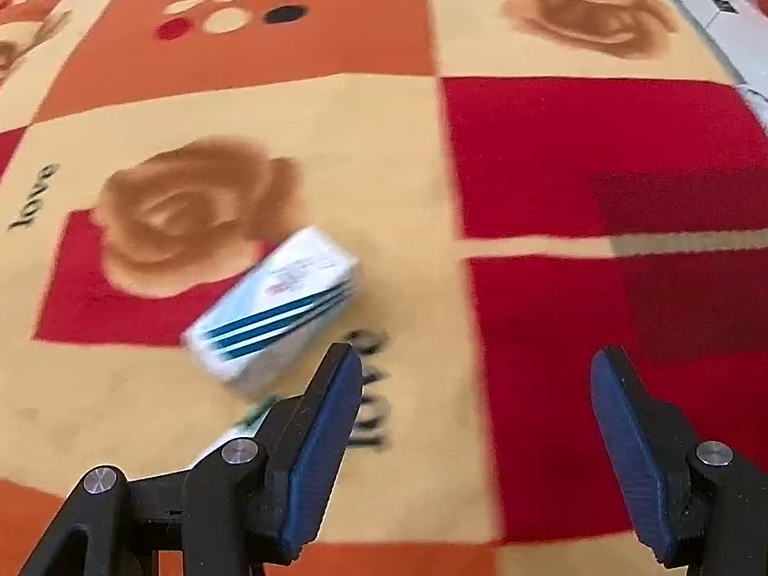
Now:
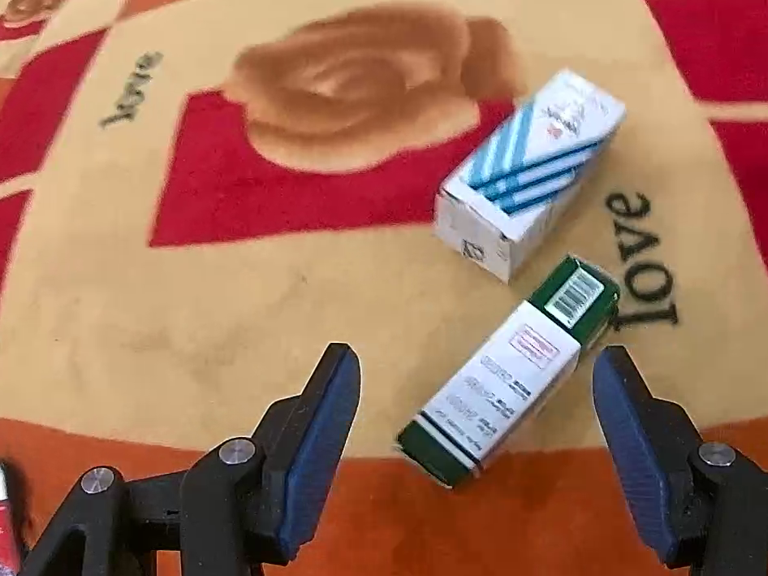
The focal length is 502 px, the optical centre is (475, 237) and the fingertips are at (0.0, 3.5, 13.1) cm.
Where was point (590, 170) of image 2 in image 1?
[332, 311]
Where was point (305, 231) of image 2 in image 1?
[126, 344]
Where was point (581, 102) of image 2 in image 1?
[308, 261]
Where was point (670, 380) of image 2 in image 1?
[367, 497]
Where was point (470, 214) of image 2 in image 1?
[202, 356]
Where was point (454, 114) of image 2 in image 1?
[238, 254]
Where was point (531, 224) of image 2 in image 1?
[247, 365]
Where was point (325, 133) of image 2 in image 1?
[151, 262]
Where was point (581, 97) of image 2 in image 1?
[313, 254]
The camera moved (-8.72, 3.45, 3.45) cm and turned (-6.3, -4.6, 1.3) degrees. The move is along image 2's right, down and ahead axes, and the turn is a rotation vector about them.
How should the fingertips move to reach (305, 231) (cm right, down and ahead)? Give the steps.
Same point in image 1: (126, 344)
Lens distortion: too large to triangulate
Depth ≈ 17.7 cm
Right of the camera ≈ -6.2 cm
Down from the camera ≈ -0.2 cm
From the fingertips = (right, down, depth) - fingertips = (-6.2, -0.2, 17.7) - (0.0, 3.5, 13.1) = (-6.2, -3.7, 4.6) cm
Is that point where the fingertips would close? no
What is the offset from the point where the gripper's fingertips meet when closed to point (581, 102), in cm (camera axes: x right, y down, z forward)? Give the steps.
Same point in image 1: (308, 261)
Lens distortion: small
With the camera's turn undone = (308, 261) rotated by (6.3, 4.6, -1.3) degrees = (352, 209)
Shift in x = 352 - 581 = -229 px
Pixels from centre = 352 - 475 = -123 px
Depth = (focal length * move right - pixels from centre * move ahead) / shift = (502 * (-8.72) - (-123) * 3.45) / (-229) = (-4377.44 - (-424.35)) / (-229) = -3953.09 / (-229) = 17.3 cm
Right of the camera ≈ 3.8 cm
Down from the camera ≈ -4.8 cm
From the fingertips = (right, down, depth) - fingertips = (3.8, -4.8, 17.3) - (0.0, 3.5, 13.1) = (3.8, -8.3, 4.2) cm
Is that point where the fingertips would close? no
